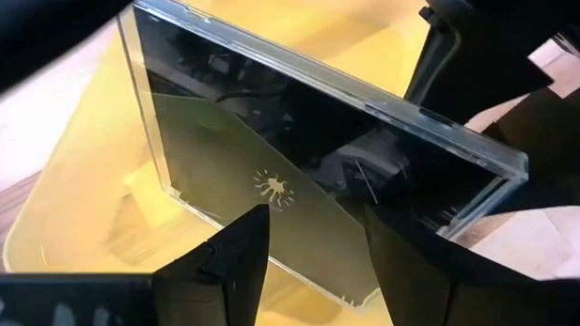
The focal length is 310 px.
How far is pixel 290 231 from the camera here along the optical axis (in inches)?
5.68

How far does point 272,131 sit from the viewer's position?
0.355 feet

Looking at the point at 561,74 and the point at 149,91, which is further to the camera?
the point at 561,74

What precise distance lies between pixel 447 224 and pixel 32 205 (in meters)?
0.251

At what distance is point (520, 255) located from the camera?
8.48 inches

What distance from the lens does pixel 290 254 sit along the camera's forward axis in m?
0.159

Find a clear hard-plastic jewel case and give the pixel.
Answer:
(300,172)

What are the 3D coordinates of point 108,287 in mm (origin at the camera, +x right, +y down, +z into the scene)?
(-21, 14, 35)

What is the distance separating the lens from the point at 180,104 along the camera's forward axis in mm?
121

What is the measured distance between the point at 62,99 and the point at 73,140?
35 mm

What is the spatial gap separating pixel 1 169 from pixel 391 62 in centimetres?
30.0

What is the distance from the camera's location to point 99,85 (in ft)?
0.759

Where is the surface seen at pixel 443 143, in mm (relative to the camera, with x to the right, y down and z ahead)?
(42, -5, 83)

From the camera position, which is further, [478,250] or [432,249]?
[478,250]

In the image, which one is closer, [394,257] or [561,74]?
[394,257]

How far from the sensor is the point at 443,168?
0.088 m

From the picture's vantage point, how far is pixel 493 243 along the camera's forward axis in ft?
0.710

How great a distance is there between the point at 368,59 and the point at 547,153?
0.574 ft
